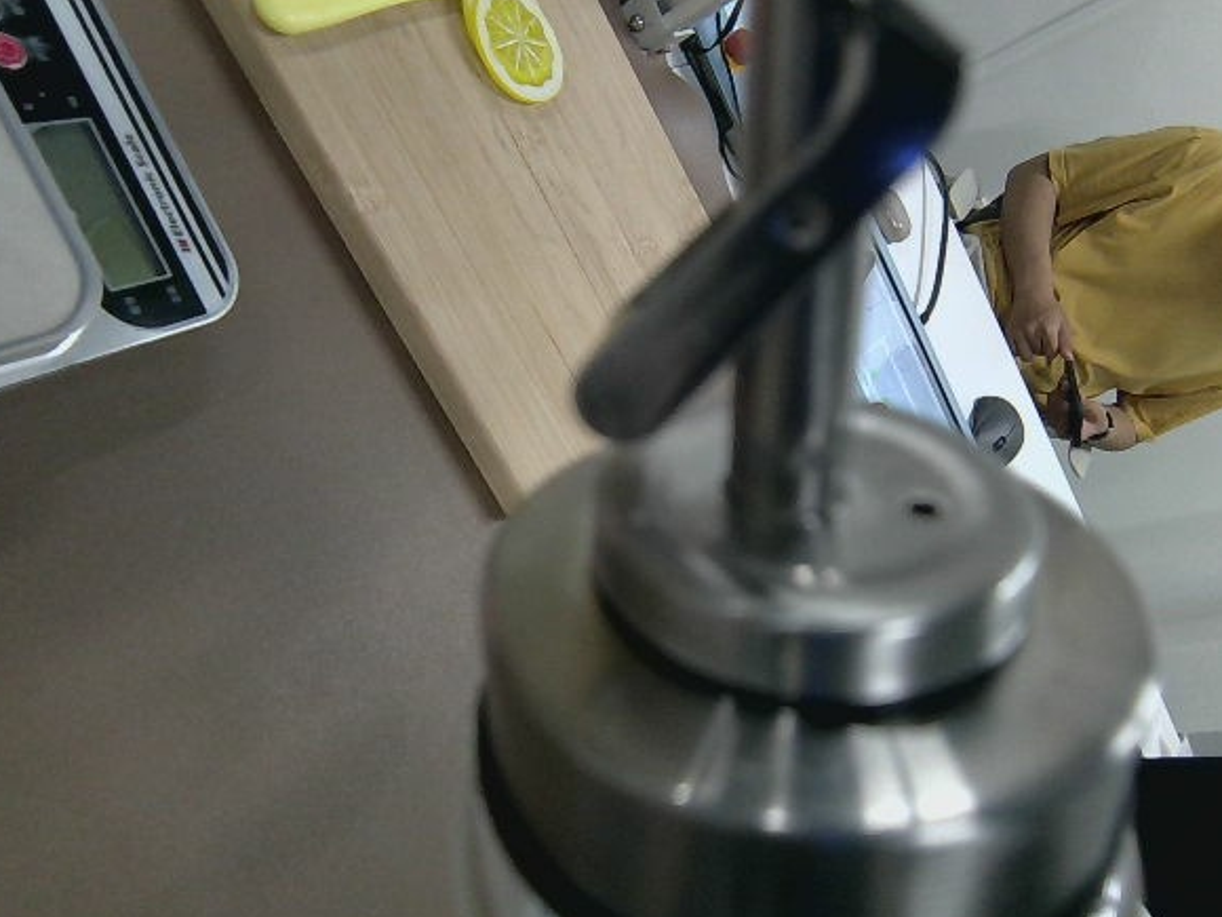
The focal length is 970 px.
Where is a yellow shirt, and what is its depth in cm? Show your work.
Location: (1161, 209)
Opposite edges: (1152, 134), (1206, 411)
Span in the image = sqrt((1206 - 1152)**2 + (411 - 134)**2) = 282 px
Actual span ~ 51.1 cm
Distance from the camera = focal length * actual span / span in the image = 970 * 51.1 / 282 = 175.8 cm
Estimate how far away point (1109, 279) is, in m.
1.66
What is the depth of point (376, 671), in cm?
35.3
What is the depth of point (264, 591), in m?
0.33
